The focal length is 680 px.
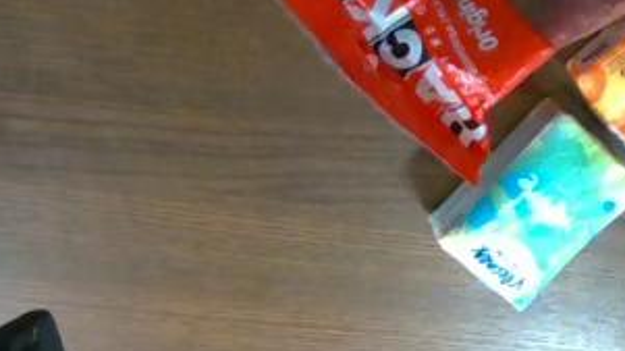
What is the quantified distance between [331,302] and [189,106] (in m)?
0.108

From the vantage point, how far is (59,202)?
0.296m

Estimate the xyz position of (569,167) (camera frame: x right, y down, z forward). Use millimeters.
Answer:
(101, -3, 256)

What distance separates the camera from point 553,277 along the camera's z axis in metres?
0.278

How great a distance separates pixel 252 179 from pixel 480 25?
116 millimetres

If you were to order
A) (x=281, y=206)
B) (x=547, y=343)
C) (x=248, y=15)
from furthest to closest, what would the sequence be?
(x=547, y=343) → (x=281, y=206) → (x=248, y=15)

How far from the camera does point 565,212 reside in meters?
0.262

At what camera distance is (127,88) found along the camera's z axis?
10.89 inches

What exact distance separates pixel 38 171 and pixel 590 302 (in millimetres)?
251

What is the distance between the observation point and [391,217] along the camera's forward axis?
0.297 metres

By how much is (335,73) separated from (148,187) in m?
0.091

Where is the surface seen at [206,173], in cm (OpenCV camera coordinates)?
(-4.3, -0.2, 29.0)

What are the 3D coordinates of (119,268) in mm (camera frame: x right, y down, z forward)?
(-81, 39, 307)

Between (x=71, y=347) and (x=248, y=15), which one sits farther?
(x=71, y=347)

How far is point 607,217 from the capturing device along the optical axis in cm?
26.5

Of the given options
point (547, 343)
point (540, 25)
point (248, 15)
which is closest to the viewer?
point (540, 25)

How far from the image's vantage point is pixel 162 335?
320 mm

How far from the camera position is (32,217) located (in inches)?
11.76

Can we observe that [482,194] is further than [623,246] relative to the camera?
No

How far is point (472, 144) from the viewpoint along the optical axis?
0.251m

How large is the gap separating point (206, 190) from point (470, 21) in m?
0.131

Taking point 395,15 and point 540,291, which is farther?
point 540,291

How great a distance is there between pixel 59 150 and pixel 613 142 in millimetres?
233
